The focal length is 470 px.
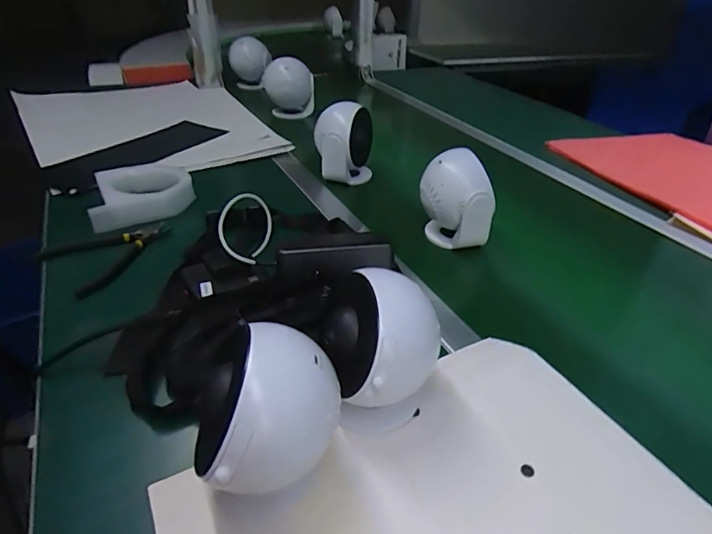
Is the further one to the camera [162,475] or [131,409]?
[131,409]

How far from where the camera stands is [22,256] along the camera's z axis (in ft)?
1.948

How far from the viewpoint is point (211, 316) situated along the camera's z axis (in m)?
0.470

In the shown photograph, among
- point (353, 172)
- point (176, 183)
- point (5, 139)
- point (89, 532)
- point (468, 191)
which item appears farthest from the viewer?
point (5, 139)

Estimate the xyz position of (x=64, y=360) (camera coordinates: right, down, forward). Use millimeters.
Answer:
(-272, 88, 468)

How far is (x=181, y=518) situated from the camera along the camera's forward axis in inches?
13.32

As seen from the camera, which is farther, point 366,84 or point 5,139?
point 366,84

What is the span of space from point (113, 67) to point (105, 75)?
0.124ft

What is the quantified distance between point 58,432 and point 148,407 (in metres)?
0.070

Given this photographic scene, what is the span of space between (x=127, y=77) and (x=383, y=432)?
4.445 ft

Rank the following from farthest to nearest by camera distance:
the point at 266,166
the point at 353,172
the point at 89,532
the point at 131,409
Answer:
the point at 266,166
the point at 353,172
the point at 131,409
the point at 89,532

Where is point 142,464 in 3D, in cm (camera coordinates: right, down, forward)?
(-16.2, 15.2, 37.6)

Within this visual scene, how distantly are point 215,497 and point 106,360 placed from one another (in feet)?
0.637

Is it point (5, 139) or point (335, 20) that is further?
point (335, 20)

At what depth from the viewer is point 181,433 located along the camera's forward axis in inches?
15.61

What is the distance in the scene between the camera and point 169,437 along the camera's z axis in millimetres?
395

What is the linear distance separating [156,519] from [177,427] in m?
0.077

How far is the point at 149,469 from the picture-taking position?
1.218 ft

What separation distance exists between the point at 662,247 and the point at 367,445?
3.671 feet

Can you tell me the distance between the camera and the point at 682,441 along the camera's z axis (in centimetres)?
111.3

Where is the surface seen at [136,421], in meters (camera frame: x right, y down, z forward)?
(-0.181, 0.129, 0.408)

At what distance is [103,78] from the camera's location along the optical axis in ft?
4.472

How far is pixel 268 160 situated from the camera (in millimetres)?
883
